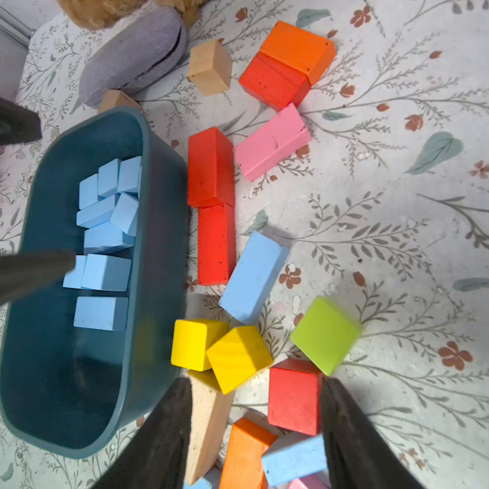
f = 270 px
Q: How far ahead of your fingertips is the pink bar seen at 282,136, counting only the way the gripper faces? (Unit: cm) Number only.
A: 16.2
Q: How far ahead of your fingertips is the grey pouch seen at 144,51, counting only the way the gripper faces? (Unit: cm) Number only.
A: 27.6
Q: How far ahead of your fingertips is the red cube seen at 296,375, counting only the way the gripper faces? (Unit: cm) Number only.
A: 4.7
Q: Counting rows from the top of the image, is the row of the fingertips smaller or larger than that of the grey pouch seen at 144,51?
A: Larger
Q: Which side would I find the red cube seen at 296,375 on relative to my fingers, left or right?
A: right
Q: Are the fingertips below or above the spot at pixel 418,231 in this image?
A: Below
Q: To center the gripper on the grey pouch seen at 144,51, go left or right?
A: left
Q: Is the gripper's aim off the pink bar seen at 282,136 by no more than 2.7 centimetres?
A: No
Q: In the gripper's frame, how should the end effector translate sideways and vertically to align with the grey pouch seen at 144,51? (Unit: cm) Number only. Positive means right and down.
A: [-12.2, -12.4]
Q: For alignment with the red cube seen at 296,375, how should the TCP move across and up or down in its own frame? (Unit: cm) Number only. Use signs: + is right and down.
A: [2.2, 5.0]
